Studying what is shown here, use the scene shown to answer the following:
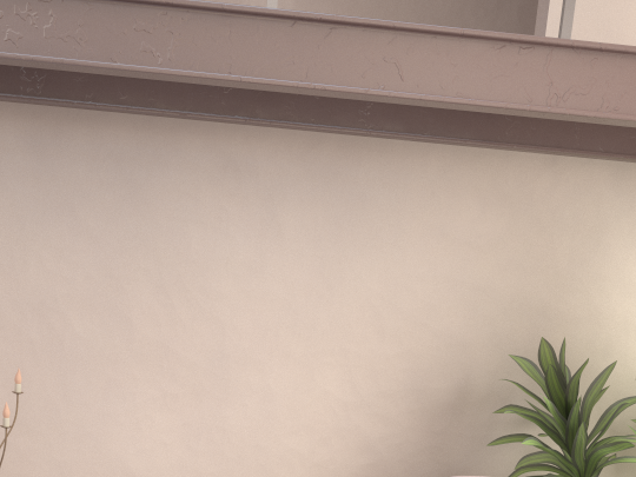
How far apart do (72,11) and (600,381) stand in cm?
210

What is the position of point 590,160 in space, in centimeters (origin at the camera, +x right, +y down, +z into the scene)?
(100, -26, 420)

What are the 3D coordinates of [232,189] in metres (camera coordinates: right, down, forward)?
(-0.31, -0.17, 4.09)

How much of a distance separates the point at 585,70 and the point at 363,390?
4.40 feet

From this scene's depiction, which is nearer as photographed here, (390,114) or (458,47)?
(458,47)

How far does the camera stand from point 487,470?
4.11 m

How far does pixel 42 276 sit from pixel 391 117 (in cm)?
138

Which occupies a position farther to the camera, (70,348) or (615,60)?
(70,348)

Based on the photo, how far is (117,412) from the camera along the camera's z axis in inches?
158

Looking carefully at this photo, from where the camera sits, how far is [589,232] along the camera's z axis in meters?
4.19

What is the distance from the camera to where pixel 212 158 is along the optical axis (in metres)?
4.09

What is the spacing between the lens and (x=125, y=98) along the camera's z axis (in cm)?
406

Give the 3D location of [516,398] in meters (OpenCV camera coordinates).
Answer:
(0.76, 0.60, 4.13)

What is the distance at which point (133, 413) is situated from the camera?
4008mm

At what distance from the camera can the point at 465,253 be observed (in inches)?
163

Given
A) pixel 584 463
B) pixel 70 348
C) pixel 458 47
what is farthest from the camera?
pixel 70 348

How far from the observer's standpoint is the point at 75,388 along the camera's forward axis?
3997 mm

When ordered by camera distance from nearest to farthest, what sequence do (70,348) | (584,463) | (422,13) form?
(584,463)
(70,348)
(422,13)

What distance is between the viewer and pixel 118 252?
4.04m

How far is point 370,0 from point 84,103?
2382 millimetres

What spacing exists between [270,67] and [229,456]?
143cm

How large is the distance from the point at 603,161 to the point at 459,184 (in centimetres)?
53

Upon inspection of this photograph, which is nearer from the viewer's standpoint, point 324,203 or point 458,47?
point 458,47
